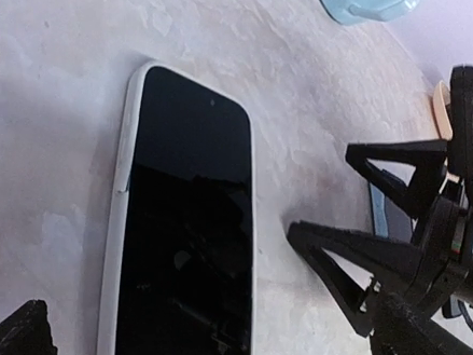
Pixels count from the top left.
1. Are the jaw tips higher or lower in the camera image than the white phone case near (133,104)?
The jaw tips are lower in the camera image.
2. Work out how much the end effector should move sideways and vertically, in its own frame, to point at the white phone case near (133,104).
Move the gripper 34 millimetres left and 25 millimetres up.
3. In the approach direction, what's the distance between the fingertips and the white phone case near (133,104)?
94 millimetres or so.
